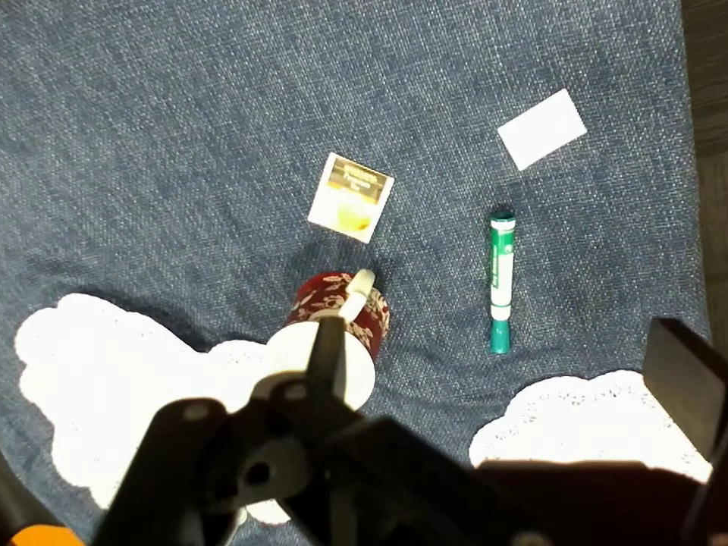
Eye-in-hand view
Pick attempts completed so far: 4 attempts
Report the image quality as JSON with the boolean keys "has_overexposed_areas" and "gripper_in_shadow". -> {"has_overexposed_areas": true, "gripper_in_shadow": true}
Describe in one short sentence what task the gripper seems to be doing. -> The gripper seems to be reaching for or handling a patterned mug.
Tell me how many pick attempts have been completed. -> 4 attempts
I want to know how far the point at x=486, y=121 is from the camera. (in m) -> 0.428 m.
What depth does the camera see the mug at pixel x=378, y=322 at (m)? -> 0.481 m.
i need the depth for the marker at pixel x=500, y=274
(in m) -> 0.467 m.
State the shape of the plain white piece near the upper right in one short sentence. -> The plain white piece is rectangular.
